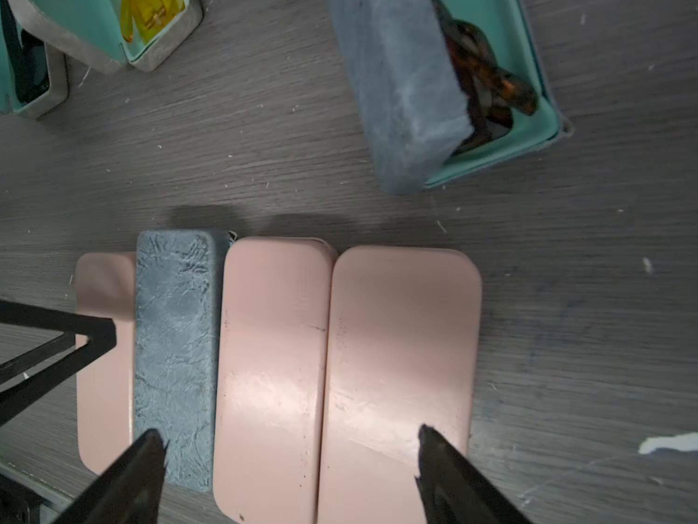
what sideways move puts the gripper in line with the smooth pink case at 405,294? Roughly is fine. Right 5cm
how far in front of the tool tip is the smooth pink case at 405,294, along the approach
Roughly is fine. Approx. 6cm
